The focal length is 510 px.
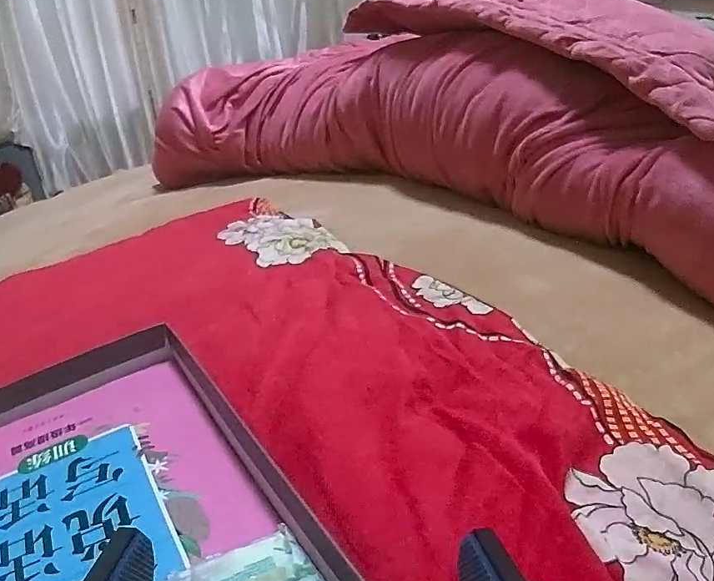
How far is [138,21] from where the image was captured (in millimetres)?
2360

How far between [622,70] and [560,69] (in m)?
0.119

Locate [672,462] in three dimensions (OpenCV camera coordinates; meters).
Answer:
(0.164, 0.078, 0.217)

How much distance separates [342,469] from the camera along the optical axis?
234 mm

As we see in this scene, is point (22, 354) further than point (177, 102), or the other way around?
point (177, 102)

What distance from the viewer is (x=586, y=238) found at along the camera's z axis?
1.643ft

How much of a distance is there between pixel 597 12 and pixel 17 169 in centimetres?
253.1

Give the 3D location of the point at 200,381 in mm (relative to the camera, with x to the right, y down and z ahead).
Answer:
(-94, 53, 298)

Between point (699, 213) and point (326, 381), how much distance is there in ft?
1.017

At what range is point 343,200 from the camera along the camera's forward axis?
75.8 centimetres

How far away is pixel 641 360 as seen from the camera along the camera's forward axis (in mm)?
307

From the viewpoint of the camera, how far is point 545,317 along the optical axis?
1.217 ft

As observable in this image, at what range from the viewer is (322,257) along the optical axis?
508 mm

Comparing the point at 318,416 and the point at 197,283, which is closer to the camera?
the point at 318,416

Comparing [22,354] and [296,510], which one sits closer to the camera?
[296,510]

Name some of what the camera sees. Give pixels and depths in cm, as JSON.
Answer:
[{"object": "rolled pink quilt", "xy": [570, 145], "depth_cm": 47.2}]

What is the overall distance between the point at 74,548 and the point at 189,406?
0.120 meters

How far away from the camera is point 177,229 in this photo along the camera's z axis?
0.672m
